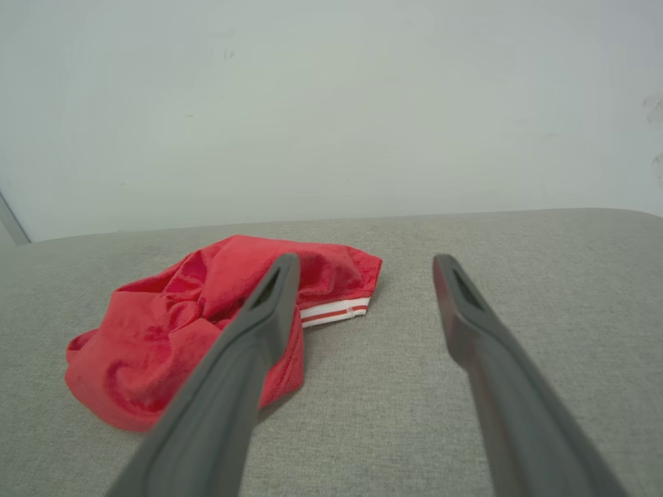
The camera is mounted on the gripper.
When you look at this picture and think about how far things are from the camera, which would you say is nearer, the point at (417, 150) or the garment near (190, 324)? garment near (190, 324)
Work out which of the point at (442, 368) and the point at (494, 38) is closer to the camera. point at (442, 368)
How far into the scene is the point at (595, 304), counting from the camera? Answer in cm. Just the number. 26.7
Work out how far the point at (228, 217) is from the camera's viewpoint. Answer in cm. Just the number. 74.2
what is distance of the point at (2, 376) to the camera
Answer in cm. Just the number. 30.1
